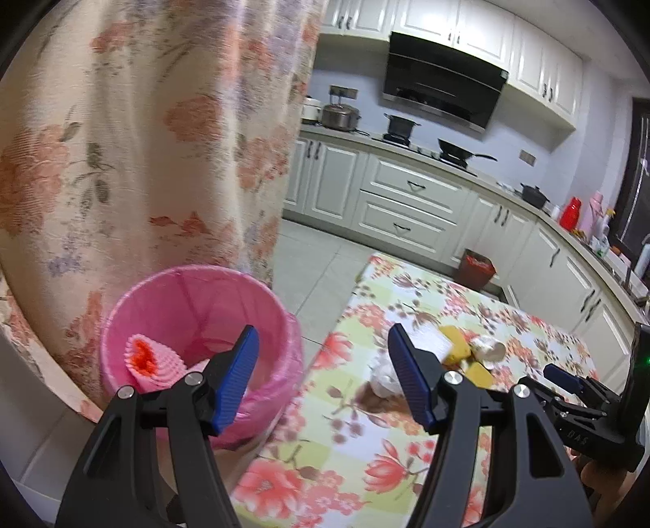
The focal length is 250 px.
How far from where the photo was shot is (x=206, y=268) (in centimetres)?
33.2

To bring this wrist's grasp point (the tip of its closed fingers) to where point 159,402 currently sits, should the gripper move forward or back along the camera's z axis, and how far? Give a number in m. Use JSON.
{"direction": "back", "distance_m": 0.066}

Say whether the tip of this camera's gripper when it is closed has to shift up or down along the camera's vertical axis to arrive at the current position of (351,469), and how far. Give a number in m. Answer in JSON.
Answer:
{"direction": "down", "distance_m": 0.189}

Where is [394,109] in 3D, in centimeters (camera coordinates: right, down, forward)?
(59.5, -132.9, 175.3)

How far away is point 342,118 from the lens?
159.0 cm

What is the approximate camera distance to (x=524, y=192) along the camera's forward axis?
4.495 feet

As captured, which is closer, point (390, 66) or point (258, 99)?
point (258, 99)

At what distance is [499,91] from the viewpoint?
3.763 feet

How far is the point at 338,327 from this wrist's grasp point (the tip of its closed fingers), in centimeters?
26.9

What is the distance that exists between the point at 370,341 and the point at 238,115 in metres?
0.423

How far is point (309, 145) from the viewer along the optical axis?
5.386 feet

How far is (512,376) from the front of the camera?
13.27 inches

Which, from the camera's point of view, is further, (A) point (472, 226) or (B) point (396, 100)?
(B) point (396, 100)

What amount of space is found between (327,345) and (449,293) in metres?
0.335

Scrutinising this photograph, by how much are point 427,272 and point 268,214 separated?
41.1cm

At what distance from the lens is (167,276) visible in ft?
0.999

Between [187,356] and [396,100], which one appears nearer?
[187,356]

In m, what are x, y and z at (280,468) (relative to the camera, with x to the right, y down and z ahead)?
(-0.046, 0.214, 0.201)

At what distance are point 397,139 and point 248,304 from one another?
1715 mm

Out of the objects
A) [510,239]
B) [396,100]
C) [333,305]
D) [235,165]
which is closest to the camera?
[235,165]

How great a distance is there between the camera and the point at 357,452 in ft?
0.752

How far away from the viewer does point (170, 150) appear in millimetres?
250

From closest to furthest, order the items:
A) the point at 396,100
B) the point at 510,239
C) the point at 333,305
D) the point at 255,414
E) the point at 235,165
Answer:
the point at 255,414
the point at 235,165
the point at 333,305
the point at 510,239
the point at 396,100

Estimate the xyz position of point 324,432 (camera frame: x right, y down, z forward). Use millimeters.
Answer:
(1, 192, 247)

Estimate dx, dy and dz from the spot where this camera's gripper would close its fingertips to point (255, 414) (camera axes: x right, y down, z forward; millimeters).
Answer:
(-59, 94, 56)

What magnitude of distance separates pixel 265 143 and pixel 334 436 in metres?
0.508

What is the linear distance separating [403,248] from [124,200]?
1.776m
